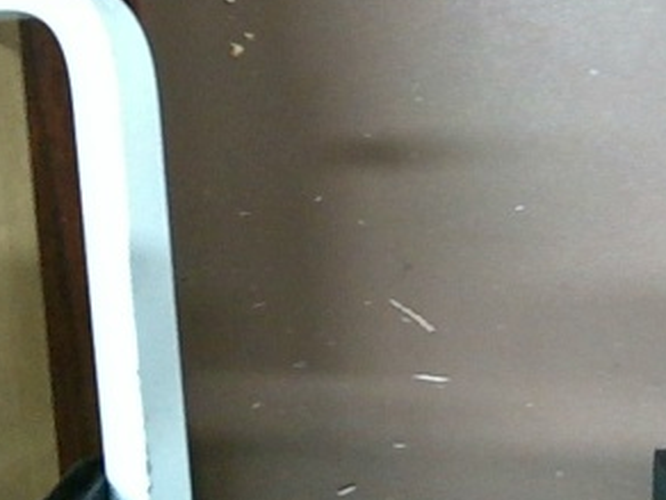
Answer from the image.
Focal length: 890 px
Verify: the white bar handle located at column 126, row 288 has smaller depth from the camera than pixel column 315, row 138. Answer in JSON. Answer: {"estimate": true}
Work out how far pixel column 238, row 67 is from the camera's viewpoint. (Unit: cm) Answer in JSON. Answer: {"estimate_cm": 29.6}
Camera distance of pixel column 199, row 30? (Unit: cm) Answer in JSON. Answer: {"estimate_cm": 30.0}
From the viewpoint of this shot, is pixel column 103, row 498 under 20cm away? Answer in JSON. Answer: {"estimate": true}
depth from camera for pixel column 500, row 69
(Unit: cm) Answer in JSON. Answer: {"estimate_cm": 26.2}
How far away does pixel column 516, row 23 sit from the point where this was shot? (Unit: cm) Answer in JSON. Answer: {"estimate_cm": 25.8}
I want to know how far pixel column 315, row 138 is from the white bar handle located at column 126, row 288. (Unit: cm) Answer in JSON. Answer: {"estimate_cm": 15.9}
